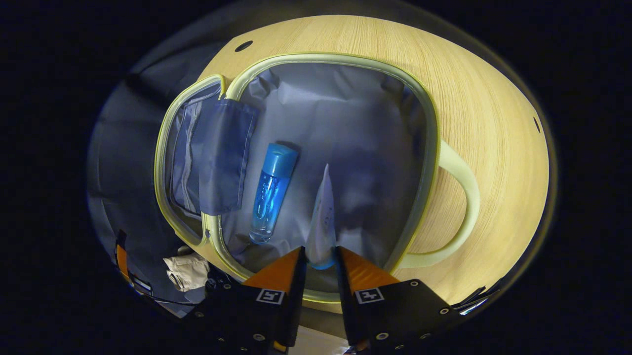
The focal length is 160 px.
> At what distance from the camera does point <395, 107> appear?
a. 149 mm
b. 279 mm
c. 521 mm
a
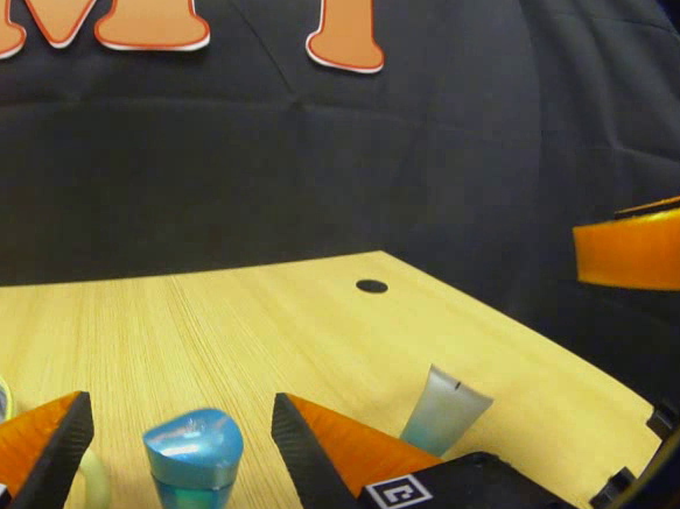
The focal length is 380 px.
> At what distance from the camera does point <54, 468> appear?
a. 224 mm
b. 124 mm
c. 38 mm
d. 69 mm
d
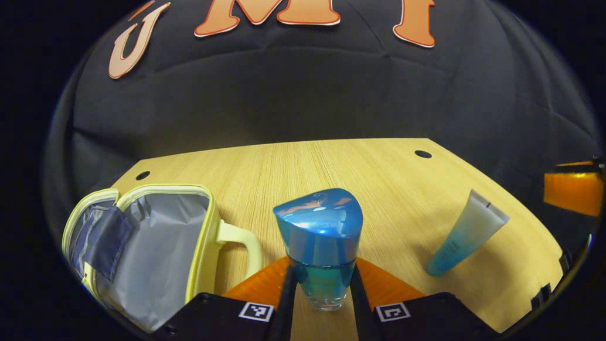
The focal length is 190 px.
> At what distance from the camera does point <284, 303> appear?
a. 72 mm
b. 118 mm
a
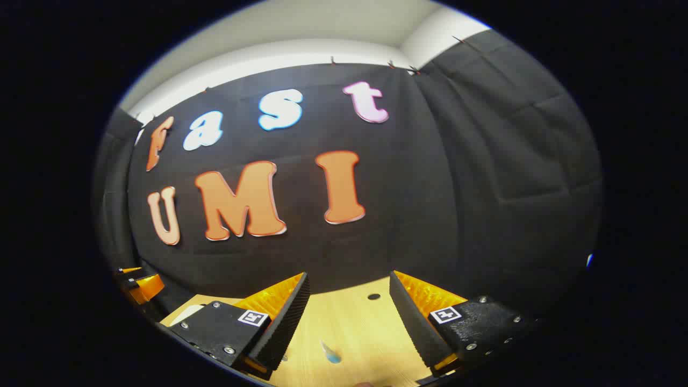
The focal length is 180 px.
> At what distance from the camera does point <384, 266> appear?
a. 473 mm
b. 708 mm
b
